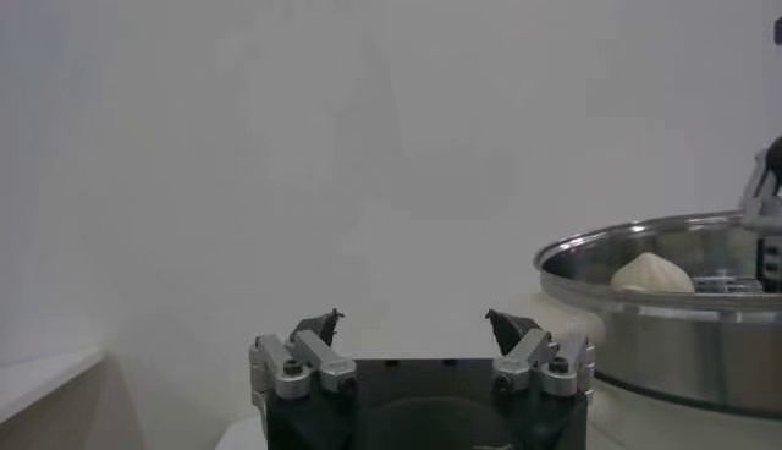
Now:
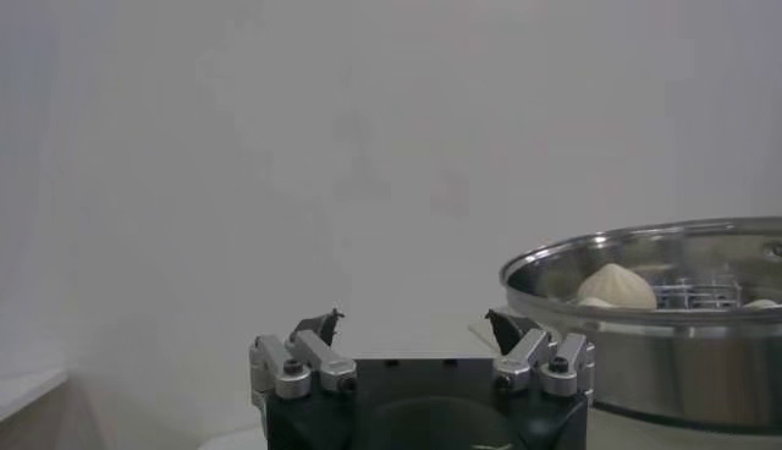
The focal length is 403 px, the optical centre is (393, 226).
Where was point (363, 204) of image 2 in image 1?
[390, 194]
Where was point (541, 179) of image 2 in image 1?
[571, 170]
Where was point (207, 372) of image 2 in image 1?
[235, 356]
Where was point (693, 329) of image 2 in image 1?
[740, 314]
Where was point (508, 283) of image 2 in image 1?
[544, 268]
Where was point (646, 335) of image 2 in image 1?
[689, 320]
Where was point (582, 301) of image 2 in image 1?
[615, 290]
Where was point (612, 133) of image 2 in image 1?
[646, 124]
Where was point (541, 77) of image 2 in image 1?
[573, 66]
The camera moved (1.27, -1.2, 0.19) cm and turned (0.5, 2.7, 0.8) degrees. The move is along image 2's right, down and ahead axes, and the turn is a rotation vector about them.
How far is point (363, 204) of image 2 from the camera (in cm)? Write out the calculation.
In image 1: (390, 194)
Lens distortion: small
Corrected for the turn = (390, 194) rotated by (-0.5, -2.7, -0.8) degrees = (371, 198)
Parallax in x = 371 - 363 = 8 px, too small to triangulate
Estimated depth ≈ 64.9 cm
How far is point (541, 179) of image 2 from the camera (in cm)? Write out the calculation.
In image 1: (571, 170)
Lens distortion: small
Corrected for the turn = (571, 170) rotated by (-0.5, -2.7, -0.8) degrees = (548, 172)
Parallax in x = 548 - 541 = 7 px, too small to triangulate
Estimated depth ≈ 67.6 cm
